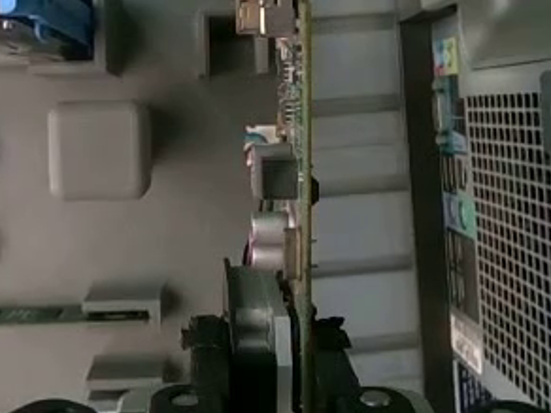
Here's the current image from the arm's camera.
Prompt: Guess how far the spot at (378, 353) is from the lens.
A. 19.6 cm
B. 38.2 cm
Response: B

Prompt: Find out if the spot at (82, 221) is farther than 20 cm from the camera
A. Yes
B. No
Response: A

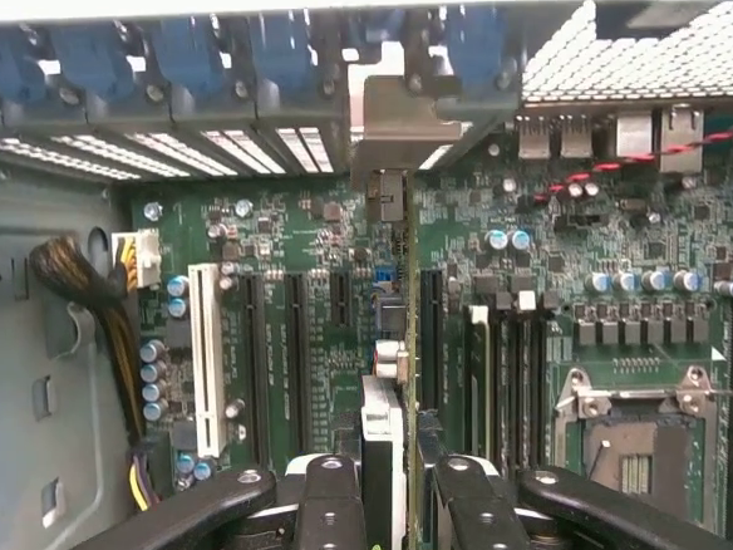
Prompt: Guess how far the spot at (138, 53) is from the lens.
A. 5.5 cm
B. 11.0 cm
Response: B

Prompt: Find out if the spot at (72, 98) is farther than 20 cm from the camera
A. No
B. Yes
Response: A

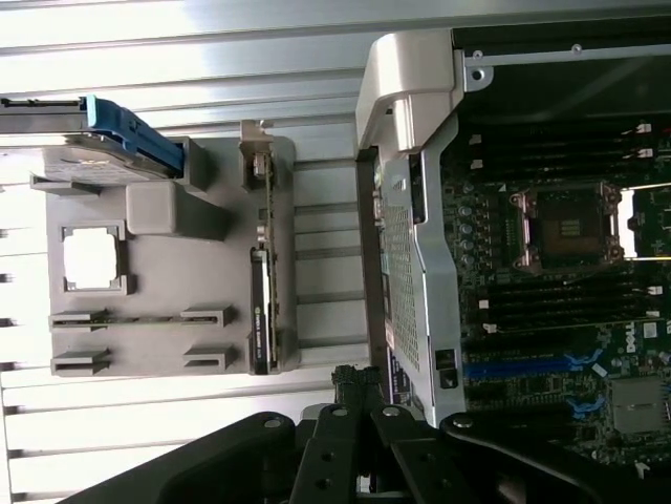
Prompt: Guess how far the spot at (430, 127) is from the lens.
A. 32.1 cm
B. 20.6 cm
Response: B

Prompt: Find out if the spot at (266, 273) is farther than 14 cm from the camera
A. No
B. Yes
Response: B

